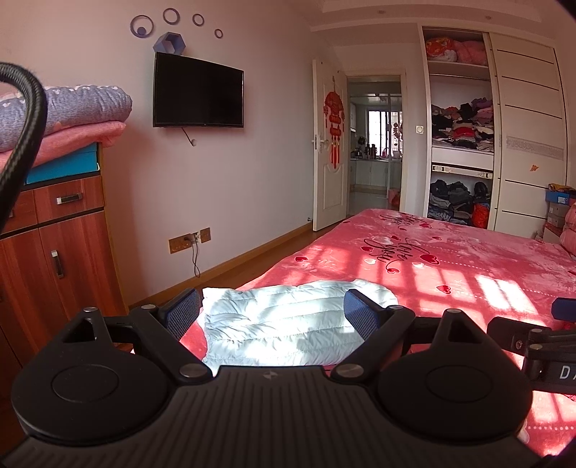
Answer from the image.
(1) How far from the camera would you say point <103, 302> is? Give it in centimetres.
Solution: 80.9 centimetres or so.
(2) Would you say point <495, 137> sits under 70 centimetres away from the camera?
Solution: no
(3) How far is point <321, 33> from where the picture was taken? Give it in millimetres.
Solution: I'd estimate 2286 millimetres.
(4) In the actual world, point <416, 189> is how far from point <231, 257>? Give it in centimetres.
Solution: Estimated: 198.4 centimetres.
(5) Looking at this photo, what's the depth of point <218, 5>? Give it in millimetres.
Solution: Point <218, 5> sits about 1246 millimetres away.
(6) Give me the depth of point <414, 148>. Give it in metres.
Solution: Somewhere near 2.453 metres.
